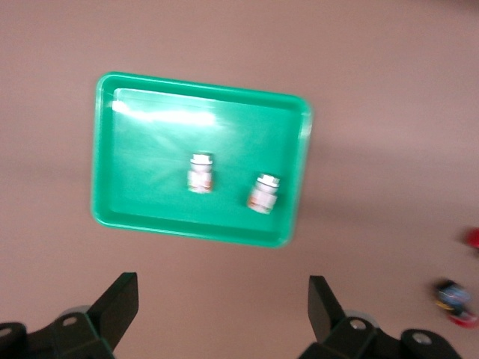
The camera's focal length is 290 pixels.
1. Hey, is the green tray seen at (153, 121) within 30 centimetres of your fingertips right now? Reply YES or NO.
NO
